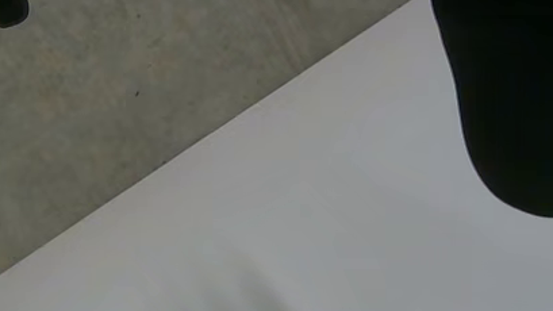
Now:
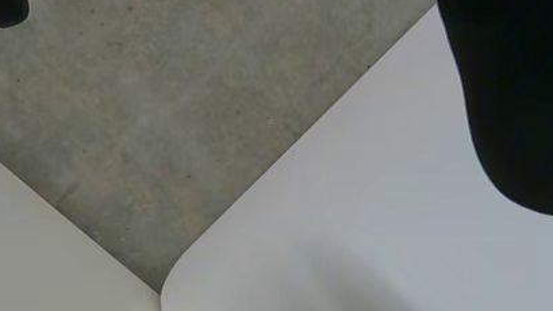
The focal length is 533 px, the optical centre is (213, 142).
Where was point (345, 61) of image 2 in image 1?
[145, 155]
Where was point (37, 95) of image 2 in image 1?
out of view
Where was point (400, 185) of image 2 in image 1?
[125, 276]
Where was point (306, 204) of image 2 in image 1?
[72, 271]
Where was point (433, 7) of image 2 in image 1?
[221, 126]
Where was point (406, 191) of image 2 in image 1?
[125, 282]
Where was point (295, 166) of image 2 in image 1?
[83, 234]
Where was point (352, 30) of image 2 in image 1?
[154, 132]
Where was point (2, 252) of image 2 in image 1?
out of view
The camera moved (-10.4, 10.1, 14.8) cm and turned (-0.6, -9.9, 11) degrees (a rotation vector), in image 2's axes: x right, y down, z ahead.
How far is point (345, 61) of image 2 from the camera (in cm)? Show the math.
Match in image 1: (145, 155)
Lens distortion: small
With the camera's turn undone = (145, 155) rotated by (0.6, 9.9, -11) degrees = (240, 153)
Shift in x = 240 - 345 = -105 px
Pixels from centre = 240 - 213 = 27 px
Depth = (focal length * move right - pixels from centre * move ahead) / shift = (533 * (-10.4) - 27 * 14.8) / (-105) = (-5543.2 - 399.6) / (-105) = -5942.8 / (-105) = 56.6 cm
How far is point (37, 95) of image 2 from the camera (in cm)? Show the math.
Match in image 1: out of view, so can't triangulate
Depth: about 52.0 cm
